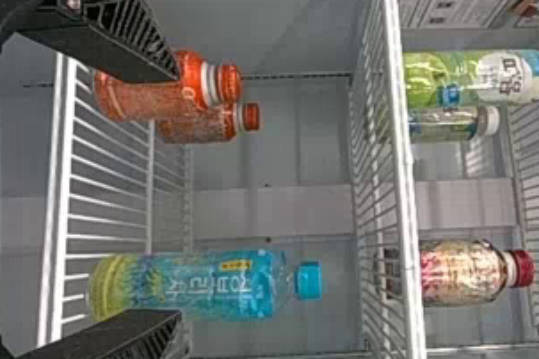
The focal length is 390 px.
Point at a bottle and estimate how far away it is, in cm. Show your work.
Position in the image: (226, 287)
Endpoints: (89, 291), (320, 282)
Apparent size = √((320 - 89)² + (291 - 282)²) = 231 px
Physical size ≈ 20.9 cm
Depth = focal length · physical size / apparent size = 390 · 20.9 / 231 = 35.3 cm
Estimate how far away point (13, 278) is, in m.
0.644
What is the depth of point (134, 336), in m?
0.147
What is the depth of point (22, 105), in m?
0.671
